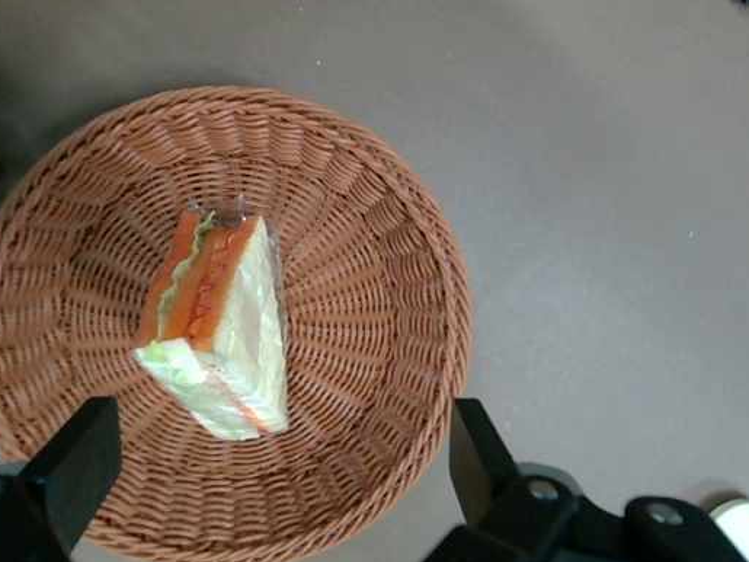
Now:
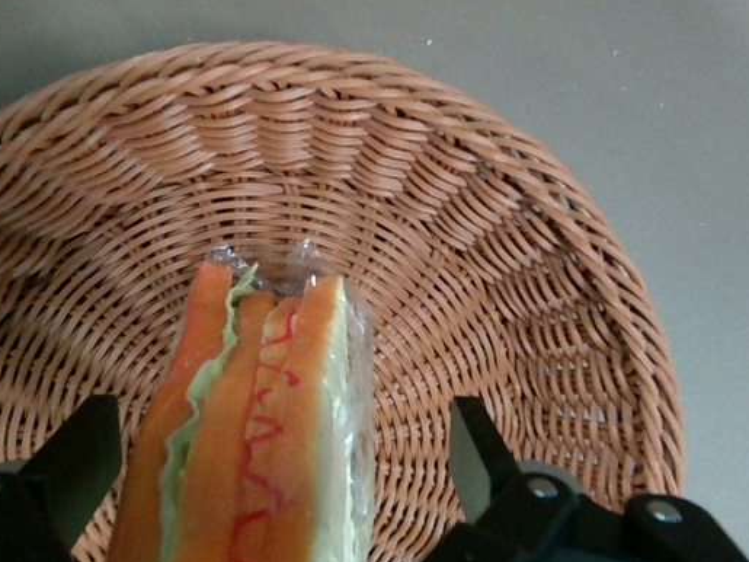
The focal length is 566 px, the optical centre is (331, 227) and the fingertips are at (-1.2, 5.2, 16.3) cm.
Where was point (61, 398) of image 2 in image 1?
[112, 295]
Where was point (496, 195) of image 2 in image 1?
[349, 162]
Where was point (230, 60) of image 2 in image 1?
[182, 100]
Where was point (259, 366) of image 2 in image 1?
[211, 262]
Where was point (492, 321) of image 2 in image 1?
[367, 237]
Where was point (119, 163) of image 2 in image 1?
[131, 159]
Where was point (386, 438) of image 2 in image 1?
[302, 311]
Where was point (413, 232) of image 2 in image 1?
[313, 185]
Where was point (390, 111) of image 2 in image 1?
[277, 119]
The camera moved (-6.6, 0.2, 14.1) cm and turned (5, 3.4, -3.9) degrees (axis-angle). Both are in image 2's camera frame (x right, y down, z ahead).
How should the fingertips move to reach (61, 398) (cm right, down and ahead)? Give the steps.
Match in image 1: (112, 295)
Lens distortion: small
Without the rotation = (112, 295) rotated by (-5, -3.4, 3.9) degrees = (63, 331)
Disparity in y = 331 - 398 = -67 px
Pixels from centre = 331 - 227 = 104 px
Depth = (focal length * move down - pixels from centre * move ahead) / disparity = (566 * 0.2 - 104 * 14.1) / (-67) = (113.2 - 1466.4) / (-67) = -1353.2 / (-67) = 20.2 cm
Right of the camera = (x - centre x) * depth / focal length = (61 - 331) * 20.2 / 566 = -9.6 cm
Down from the camera = (y - centre y) * depth / focal length = (398 - 227) * 20.2 / 566 = 6.1 cm
Offset = (right, down, depth) - fingertips = (-9.6, 6.1, 20.2) - (-1.2, 5.2, 16.3) = (-8.4, 0.9, 3.9) cm
Between the fingers? no
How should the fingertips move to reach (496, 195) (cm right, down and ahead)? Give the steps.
Match in image 1: (349, 162)
Lens distortion: small
Without the rotation = (349, 162) rotated by (-5, -3.4, 3.9) degrees = (318, 212)
Disparity in x = 318 - 496 = -178 px
Pixels from centre = 318 - 331 = -13 px
Depth = (focal length * move right - pixels from centre * move ahead) / disparity = (566 * (-6.6) - (-13) * 14.1) / (-178) = (-3735.6 - (-183.3)) / (-178) = -3552.3 / (-178) = 20.0 cm
Right of the camera = (x - centre x) * depth / focal length = (496 - 331) * 20.0 / 566 = 5.8 cm
Down from the camera = (y - centre y) * depth / focal length = (195 - 227) * 20.0 / 566 = -1.1 cm
Offset = (right, down, depth) - fingertips = (5.8, -1.1, 20.0) - (-1.2, 5.2, 16.3) = (7.0, -6.3, 3.7) cm
Between the fingers? no
